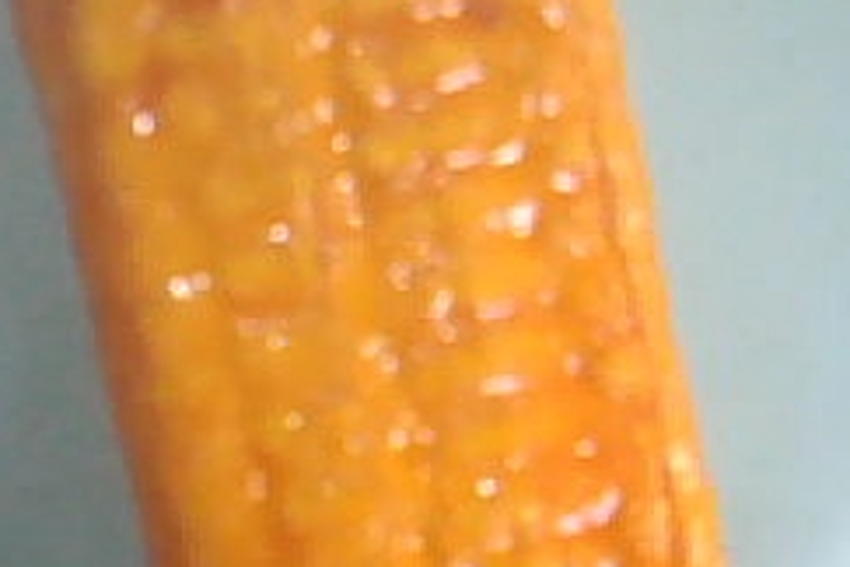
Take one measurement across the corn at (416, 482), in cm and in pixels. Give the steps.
Actual span ≈ 3.2 cm
Endpoints: (151, 546), (691, 416)
Span in pixels = √((691 − 151)² + (546 − 416)²) = 555 px
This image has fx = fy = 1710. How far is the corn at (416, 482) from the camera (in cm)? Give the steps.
Depth = focal length × actual span / span in pixels = 1710 × 3.2 / 555 = 9.9 cm
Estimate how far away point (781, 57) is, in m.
0.14
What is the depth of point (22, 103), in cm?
13.4
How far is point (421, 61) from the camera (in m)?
0.09
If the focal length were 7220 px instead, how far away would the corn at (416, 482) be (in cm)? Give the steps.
Depth = focal length × actual span / span in pixels = 7220 × 3.2 / 555 = 41.6 cm
